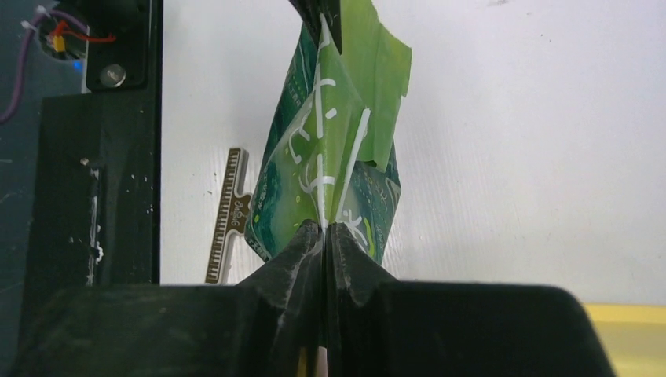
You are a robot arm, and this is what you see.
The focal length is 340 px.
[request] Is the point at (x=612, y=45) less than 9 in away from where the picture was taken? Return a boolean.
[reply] false
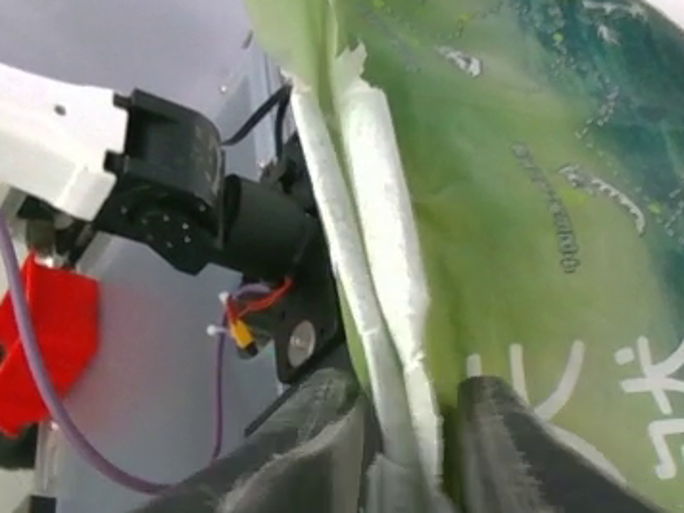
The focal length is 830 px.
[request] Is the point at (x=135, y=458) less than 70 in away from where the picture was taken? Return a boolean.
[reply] true
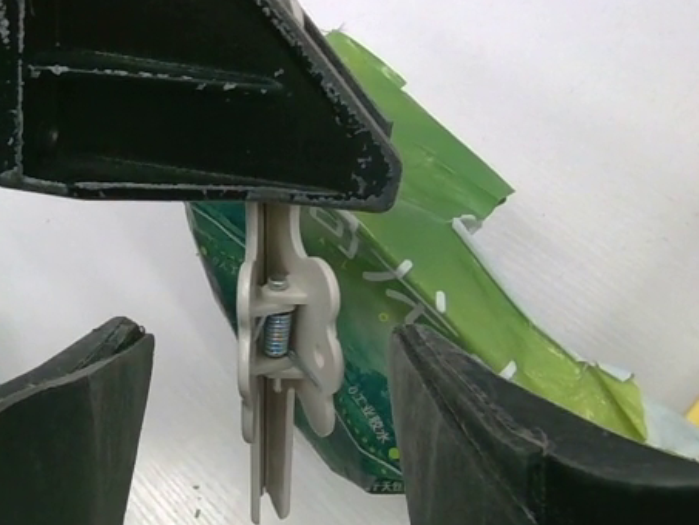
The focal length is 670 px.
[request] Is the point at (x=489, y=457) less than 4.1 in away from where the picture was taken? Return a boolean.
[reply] true
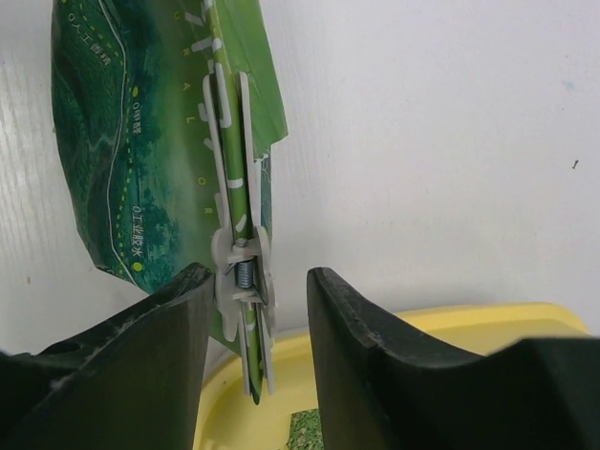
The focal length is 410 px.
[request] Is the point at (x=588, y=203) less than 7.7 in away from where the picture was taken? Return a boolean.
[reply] false
